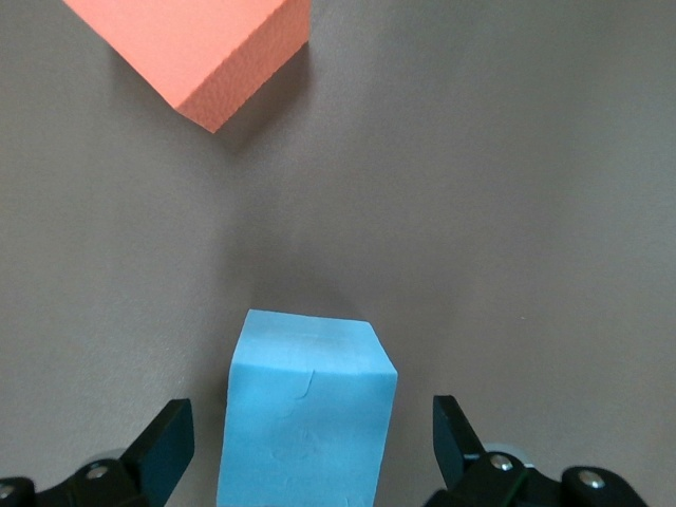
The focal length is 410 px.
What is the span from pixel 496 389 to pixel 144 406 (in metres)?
0.18

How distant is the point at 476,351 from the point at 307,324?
0.305ft

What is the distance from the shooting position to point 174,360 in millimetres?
199

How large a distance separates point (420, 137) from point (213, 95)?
96mm

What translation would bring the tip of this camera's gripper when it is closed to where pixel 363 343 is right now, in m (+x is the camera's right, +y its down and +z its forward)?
(0.021, -0.023, 0.007)

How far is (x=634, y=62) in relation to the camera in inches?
7.72

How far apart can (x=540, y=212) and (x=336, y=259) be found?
0.10m

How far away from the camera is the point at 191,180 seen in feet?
0.60

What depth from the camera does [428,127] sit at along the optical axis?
19.1cm

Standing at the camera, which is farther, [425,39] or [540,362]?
[540,362]

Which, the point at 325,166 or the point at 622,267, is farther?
the point at 622,267

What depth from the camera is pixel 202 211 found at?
0.615 feet

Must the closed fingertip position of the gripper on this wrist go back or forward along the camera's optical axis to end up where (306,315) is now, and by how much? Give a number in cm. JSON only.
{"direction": "forward", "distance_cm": 3.8}

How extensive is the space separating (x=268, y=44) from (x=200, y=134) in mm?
57

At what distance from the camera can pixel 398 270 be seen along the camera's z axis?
7.97 inches

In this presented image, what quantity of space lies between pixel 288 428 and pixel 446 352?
10.4 centimetres

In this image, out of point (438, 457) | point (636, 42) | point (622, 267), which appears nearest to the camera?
point (438, 457)

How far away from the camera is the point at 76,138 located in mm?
176

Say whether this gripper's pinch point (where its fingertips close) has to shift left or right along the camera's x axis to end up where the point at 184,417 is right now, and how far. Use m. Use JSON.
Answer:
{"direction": "left", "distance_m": 0.043}

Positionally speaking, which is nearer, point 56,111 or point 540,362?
point 56,111

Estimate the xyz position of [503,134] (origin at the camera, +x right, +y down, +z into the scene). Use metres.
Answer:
(0.078, -0.058, 0.196)

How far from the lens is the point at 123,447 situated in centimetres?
20.4

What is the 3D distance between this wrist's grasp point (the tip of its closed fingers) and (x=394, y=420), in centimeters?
7.2

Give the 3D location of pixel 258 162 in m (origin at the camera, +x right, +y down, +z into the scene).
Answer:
(-0.038, -0.042, 0.186)

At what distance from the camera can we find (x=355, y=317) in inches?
8.05

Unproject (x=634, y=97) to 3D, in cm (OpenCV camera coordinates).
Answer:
(14.5, -7.8, 19.9)

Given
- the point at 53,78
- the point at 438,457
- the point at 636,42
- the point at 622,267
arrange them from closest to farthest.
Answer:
the point at 438,457
the point at 53,78
the point at 636,42
the point at 622,267
